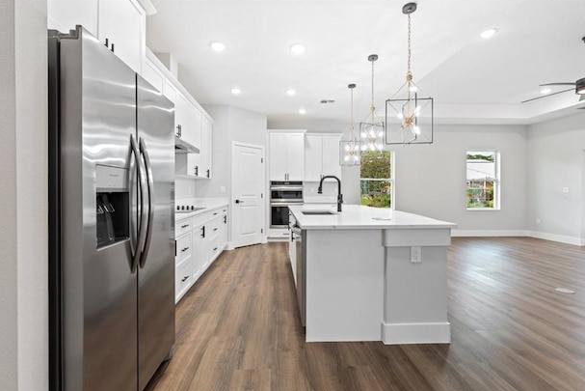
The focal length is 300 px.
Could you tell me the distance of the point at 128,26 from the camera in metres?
2.16

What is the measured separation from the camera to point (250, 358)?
2.05 meters

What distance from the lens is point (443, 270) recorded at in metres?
2.30

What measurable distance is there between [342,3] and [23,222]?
295cm

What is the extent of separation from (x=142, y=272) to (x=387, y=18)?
10.5 ft

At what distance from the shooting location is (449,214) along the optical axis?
24.7ft

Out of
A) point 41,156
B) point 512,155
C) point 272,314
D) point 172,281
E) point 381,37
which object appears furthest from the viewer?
point 512,155

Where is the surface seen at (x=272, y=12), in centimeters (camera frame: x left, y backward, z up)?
(20, -294, 179)

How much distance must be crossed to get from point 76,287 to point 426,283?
2.20 metres

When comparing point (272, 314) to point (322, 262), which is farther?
point (272, 314)

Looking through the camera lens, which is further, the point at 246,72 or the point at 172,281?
the point at 246,72

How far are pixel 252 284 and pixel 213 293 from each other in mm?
535

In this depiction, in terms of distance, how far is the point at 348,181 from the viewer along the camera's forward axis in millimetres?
7297

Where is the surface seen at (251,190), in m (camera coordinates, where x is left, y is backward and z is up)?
(0.89, -6.38, 0.10)

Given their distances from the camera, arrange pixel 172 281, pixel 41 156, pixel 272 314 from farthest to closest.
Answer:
pixel 272 314 > pixel 172 281 > pixel 41 156

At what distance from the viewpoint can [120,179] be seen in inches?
53.0

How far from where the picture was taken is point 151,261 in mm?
1648

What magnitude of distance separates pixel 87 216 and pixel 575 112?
8.69 m

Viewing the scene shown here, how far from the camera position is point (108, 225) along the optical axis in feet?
4.51

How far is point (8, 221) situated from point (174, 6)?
2.67 m

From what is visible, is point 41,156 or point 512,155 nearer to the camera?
point 41,156

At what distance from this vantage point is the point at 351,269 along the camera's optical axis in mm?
2306

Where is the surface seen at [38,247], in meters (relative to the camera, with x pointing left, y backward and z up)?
(0.88, -1.03, -0.18)
